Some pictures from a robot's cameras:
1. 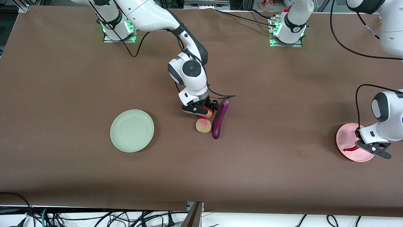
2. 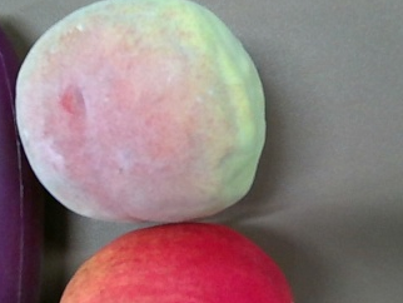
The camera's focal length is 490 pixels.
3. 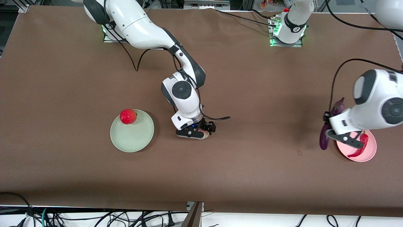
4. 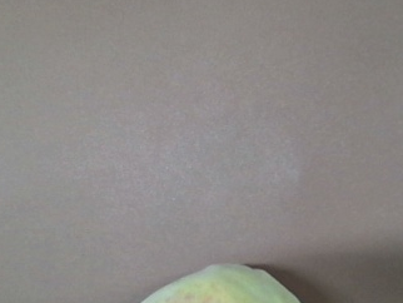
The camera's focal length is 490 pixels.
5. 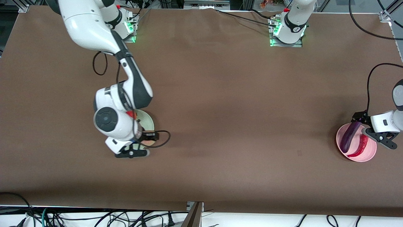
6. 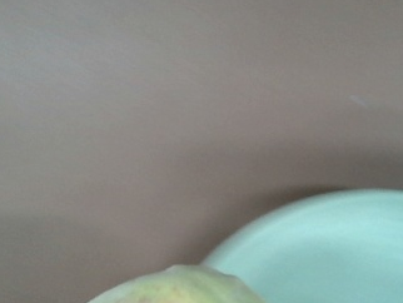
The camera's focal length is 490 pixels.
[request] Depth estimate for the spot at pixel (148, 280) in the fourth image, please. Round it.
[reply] About 22 cm.
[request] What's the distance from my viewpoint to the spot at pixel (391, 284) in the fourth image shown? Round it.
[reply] About 20 cm.
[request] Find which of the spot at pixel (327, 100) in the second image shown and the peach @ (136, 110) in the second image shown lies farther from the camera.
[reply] The spot at pixel (327, 100) in the second image shown.
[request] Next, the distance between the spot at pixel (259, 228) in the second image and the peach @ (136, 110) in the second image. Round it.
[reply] About 8 cm.
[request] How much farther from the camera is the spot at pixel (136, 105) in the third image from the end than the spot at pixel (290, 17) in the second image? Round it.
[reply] 5 cm.
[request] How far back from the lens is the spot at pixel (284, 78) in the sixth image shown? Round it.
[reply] About 26 cm.
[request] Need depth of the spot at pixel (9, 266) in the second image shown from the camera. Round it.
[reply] About 17 cm.
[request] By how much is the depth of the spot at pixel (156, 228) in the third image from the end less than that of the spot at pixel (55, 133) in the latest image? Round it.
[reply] 5 cm.
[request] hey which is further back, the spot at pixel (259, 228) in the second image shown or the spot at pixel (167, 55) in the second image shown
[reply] The spot at pixel (259, 228) in the second image shown.
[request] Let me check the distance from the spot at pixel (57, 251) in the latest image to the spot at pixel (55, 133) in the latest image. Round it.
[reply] About 7 cm.
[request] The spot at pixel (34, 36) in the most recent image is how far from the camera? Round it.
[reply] About 27 cm.
